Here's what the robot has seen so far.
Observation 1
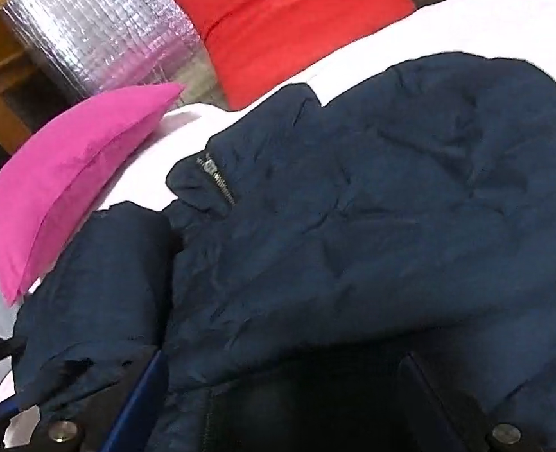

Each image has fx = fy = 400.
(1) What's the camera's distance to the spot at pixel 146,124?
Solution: Looks like 541 millimetres.
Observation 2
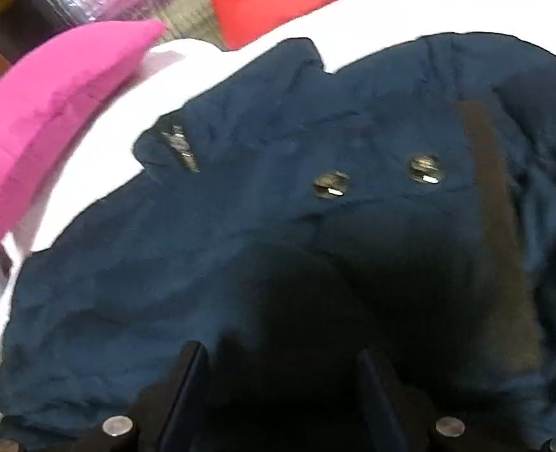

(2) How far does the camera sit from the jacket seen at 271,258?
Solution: Its depth is about 158 millimetres.
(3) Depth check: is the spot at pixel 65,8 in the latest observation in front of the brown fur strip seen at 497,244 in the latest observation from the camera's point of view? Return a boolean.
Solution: False
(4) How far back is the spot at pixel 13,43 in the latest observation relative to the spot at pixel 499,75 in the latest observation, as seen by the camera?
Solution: Approximately 537 millimetres.
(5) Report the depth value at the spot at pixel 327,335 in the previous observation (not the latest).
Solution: The camera is 178 millimetres from the spot at pixel 327,335 in the previous observation (not the latest).
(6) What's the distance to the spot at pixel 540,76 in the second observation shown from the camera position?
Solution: Roughly 153 millimetres from the viewpoint.
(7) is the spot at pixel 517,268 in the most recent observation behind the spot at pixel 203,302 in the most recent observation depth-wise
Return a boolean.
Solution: False
